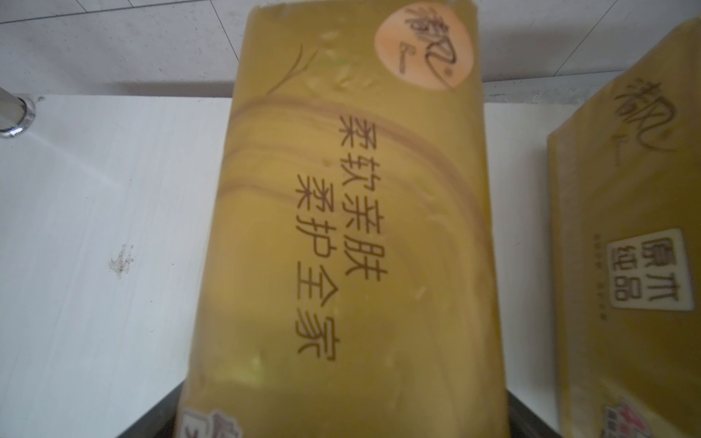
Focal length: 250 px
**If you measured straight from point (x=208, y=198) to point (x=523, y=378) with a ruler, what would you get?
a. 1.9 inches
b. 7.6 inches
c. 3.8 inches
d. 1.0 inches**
b

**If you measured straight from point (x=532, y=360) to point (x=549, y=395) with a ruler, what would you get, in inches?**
0.6 inches

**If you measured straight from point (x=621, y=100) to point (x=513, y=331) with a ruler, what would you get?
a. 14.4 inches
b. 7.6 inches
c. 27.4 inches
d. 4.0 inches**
d

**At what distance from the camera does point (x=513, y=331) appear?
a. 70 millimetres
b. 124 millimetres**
b

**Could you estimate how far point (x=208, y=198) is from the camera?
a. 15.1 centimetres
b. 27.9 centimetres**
a

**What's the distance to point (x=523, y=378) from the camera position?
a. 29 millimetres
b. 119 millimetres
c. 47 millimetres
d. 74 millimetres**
b

